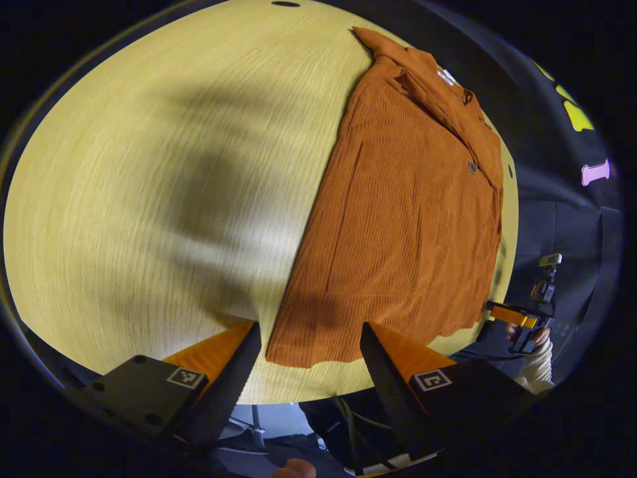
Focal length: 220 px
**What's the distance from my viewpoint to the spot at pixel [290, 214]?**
17 cm

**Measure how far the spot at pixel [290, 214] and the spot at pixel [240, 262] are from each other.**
6 cm

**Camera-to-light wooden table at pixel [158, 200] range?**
12 cm

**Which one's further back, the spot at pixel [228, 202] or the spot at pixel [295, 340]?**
The spot at pixel [295, 340]

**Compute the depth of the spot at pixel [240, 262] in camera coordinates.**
15 cm

